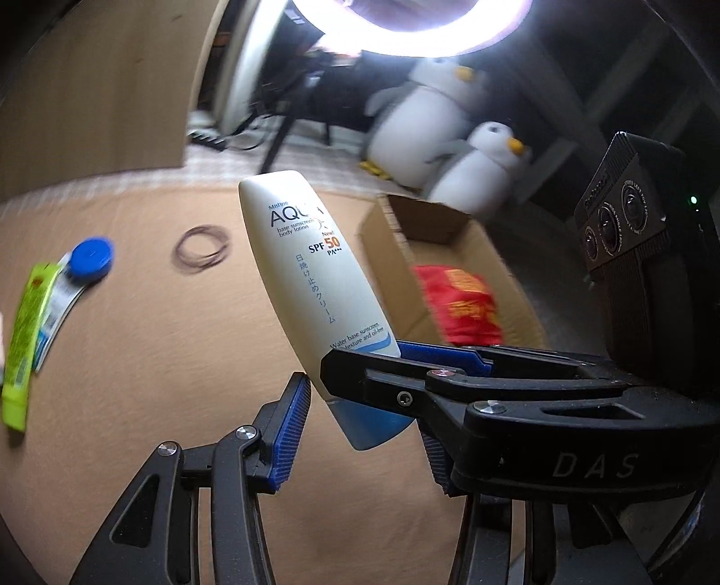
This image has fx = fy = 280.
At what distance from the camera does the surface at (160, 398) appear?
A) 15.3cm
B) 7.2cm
A
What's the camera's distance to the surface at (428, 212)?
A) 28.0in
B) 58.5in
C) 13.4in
C
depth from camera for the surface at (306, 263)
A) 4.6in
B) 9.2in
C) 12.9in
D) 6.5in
A
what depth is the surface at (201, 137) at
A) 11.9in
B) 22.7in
A
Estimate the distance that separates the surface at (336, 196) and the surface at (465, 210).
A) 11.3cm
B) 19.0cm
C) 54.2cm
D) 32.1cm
B
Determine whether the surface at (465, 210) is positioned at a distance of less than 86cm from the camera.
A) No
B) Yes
B
